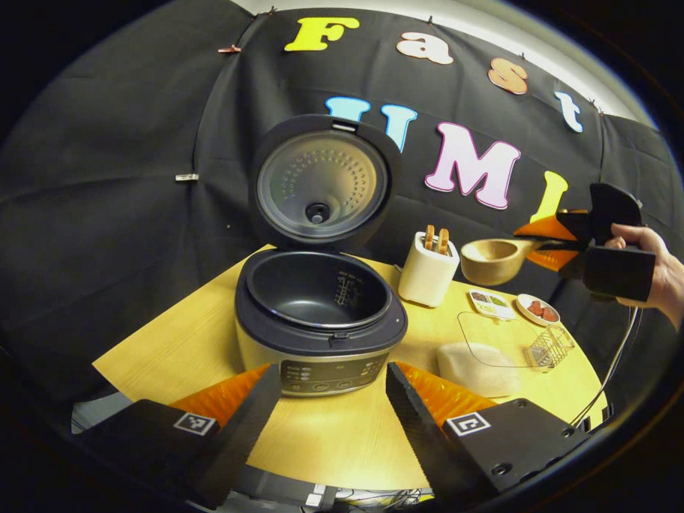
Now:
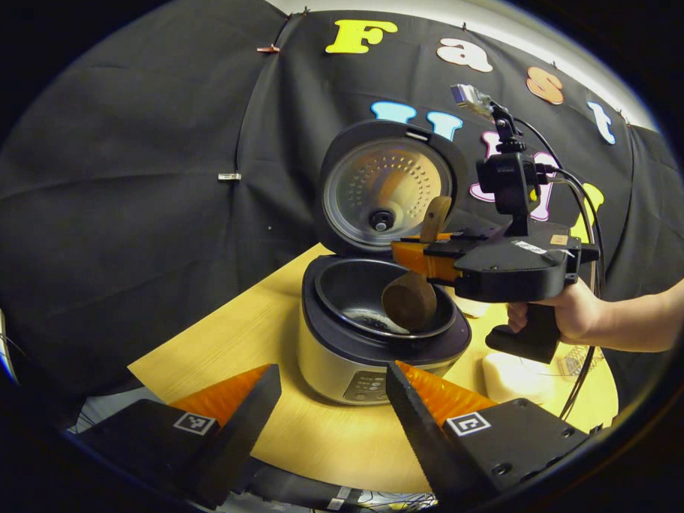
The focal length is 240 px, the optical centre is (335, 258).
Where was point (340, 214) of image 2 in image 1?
[276, 208]
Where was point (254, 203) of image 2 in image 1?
[212, 203]
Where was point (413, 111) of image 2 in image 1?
[367, 105]
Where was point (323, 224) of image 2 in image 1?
[259, 218]
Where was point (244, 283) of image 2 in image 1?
[203, 281]
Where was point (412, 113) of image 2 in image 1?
[366, 107]
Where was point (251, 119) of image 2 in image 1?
[209, 119]
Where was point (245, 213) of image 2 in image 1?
[203, 213]
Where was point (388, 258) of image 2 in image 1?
[329, 250]
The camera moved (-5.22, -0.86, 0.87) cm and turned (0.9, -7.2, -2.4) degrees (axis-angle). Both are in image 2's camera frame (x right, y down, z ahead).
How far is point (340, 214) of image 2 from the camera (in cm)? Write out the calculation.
In image 1: (276, 208)
Lens distortion: too large to triangulate
Depth ≈ 37.5 cm
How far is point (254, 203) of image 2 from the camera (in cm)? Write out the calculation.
In image 1: (212, 203)
Lens distortion: too large to triangulate
Depth ≈ 90.1 cm
